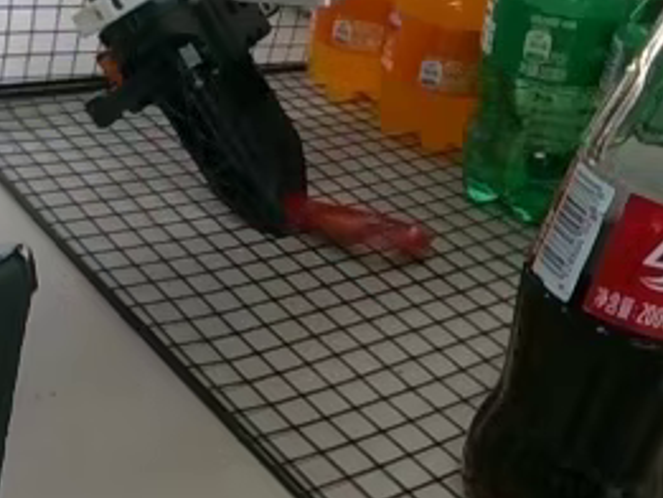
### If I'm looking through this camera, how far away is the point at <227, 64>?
Approx. 370 mm

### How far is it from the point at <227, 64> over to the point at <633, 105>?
Approx. 175 mm

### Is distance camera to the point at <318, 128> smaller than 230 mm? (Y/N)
N

